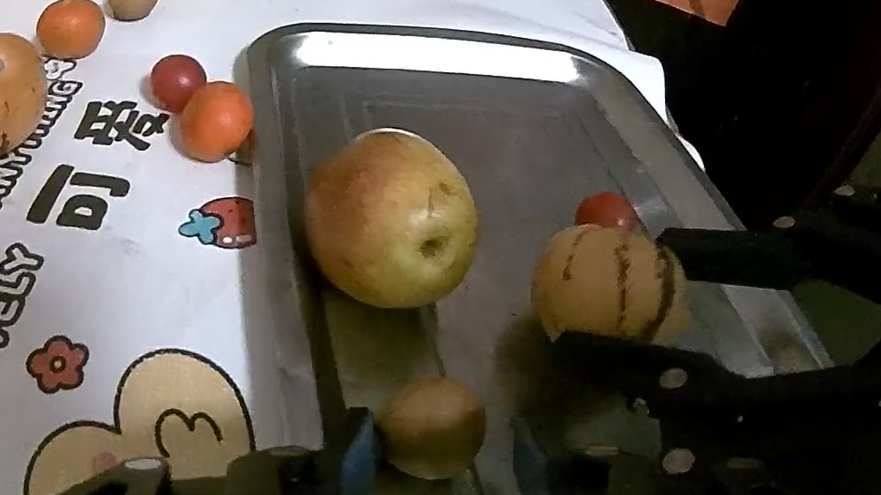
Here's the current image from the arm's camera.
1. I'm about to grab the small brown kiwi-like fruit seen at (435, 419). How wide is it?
1.0 inches, roughly.
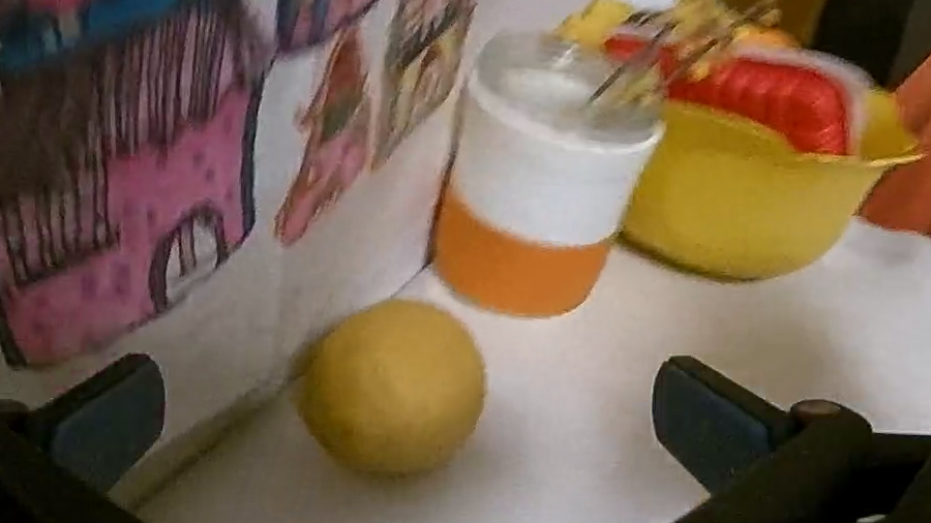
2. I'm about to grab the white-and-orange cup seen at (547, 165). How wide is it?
3.0 inches, roughly.
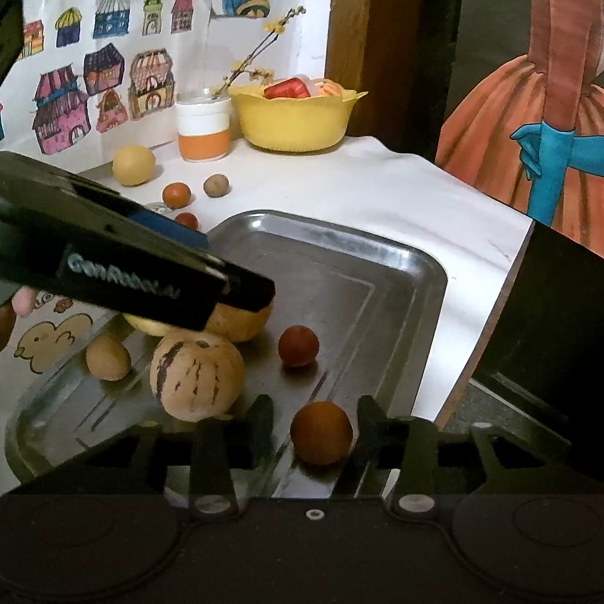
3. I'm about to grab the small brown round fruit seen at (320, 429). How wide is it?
1.1 inches, roughly.
